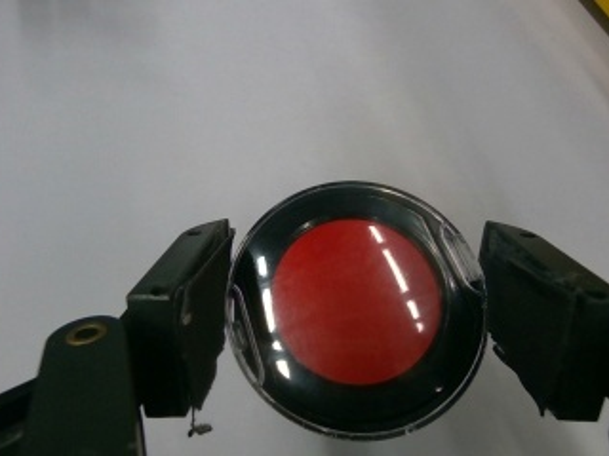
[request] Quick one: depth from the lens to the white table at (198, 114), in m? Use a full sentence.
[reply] In this image, the depth of the white table at (198, 114) is roughly 0.214 m.
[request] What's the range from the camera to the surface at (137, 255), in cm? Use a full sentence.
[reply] The surface at (137, 255) sits 18.4 cm from the camera.
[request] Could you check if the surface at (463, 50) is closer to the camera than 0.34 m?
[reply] Yes
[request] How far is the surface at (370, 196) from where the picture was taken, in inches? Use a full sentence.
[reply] Relative to the camera, the surface at (370, 196) sits at a depth of 3.5 in.
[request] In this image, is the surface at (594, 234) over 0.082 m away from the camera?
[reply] Yes
